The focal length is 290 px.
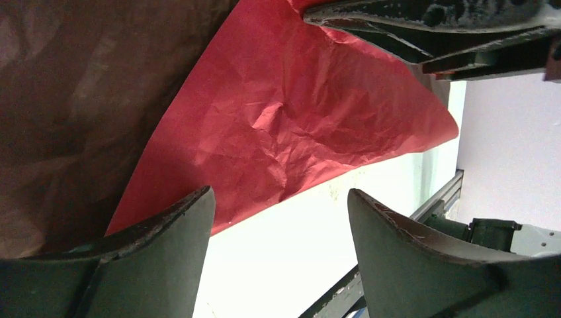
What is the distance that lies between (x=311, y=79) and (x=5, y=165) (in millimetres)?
162

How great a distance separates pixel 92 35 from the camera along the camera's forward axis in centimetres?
11.3

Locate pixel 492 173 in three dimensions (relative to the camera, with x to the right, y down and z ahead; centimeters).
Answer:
(52.7, 3.5, 70.6)

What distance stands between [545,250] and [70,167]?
0.525m

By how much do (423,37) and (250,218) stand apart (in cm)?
15.4

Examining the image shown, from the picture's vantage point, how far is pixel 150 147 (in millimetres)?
135

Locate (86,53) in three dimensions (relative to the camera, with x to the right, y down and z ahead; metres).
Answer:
(-0.078, -0.042, 0.113)

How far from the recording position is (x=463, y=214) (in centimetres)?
77.0

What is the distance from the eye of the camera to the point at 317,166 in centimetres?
20.7

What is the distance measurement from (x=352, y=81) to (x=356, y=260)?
0.729 ft

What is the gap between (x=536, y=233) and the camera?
393mm

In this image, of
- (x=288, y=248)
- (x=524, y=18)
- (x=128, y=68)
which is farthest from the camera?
(x=288, y=248)

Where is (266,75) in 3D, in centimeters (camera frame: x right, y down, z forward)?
(-1.0, -5.1, 17.2)

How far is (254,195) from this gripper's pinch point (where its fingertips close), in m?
0.039

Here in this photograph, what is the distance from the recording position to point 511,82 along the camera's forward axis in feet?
2.111

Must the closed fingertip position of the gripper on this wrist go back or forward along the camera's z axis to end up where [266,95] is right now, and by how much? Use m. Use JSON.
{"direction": "forward", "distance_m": 0.023}

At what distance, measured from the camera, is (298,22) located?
0.591 feet

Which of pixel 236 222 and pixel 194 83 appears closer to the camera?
pixel 194 83

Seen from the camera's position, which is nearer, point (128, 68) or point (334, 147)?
point (128, 68)

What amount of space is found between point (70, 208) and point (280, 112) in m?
0.120

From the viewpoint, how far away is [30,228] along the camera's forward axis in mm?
108

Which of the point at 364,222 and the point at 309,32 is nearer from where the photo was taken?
the point at 364,222

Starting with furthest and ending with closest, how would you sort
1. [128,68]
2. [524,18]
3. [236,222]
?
[236,222], [128,68], [524,18]

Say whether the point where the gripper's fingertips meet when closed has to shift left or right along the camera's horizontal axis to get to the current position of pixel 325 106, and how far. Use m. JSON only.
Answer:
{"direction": "right", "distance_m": 0.033}

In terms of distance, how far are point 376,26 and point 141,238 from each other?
0.513ft

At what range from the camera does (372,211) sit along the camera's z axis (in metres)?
0.107

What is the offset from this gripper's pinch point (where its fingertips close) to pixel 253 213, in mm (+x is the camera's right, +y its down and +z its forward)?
(-17, 18, 40)
